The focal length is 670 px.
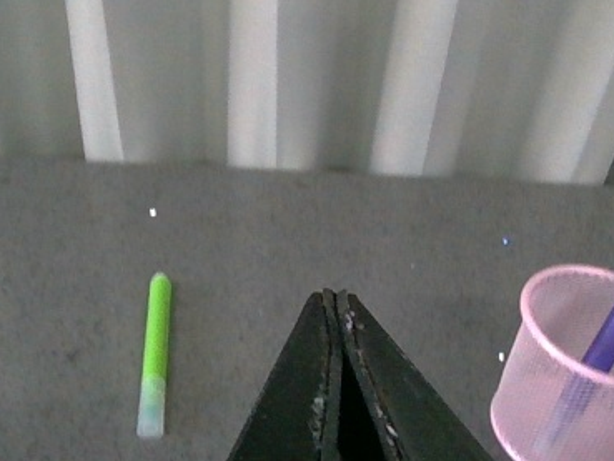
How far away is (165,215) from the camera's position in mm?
585

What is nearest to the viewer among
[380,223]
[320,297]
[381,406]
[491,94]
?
[381,406]

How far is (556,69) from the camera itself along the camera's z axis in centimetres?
63.1

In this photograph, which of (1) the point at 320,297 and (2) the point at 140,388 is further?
(2) the point at 140,388

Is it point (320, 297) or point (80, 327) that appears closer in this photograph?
point (320, 297)

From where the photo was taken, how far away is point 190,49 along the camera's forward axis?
2.043 ft

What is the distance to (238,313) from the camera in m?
0.492

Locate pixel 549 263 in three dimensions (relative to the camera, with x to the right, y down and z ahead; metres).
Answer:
(0.203, 0.027, 0.574)

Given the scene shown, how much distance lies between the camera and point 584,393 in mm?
354

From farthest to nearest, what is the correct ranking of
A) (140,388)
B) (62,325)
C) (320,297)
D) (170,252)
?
(170,252)
(62,325)
(140,388)
(320,297)

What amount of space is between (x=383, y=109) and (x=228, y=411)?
13.59 inches

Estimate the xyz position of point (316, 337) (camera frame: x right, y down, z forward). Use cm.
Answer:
(0.1, 1.4, 8.7)

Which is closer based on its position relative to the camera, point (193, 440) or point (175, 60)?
point (193, 440)

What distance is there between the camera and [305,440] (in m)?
0.069

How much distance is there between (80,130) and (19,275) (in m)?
0.208

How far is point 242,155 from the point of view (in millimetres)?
665

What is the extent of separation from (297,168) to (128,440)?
341mm

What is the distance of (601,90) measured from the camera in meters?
0.613

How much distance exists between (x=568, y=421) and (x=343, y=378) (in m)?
0.332

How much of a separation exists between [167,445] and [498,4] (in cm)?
45.1

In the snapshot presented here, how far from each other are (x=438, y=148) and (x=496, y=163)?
0.273 feet

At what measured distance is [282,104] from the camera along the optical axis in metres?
0.609

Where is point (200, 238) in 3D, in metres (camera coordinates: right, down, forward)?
(-0.091, 0.007, 0.561)
